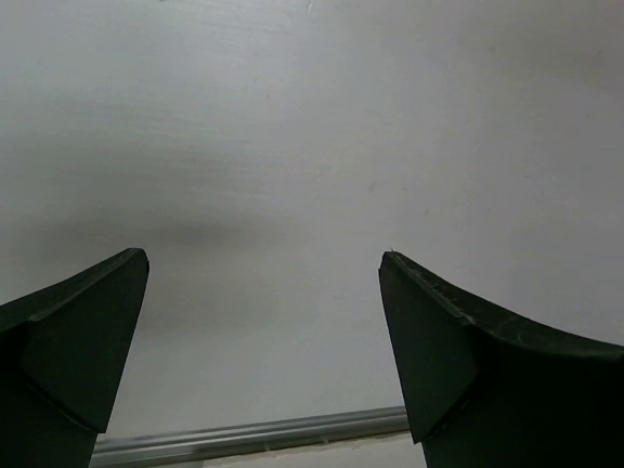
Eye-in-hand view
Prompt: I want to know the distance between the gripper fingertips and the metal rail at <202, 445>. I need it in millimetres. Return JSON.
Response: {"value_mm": 254}

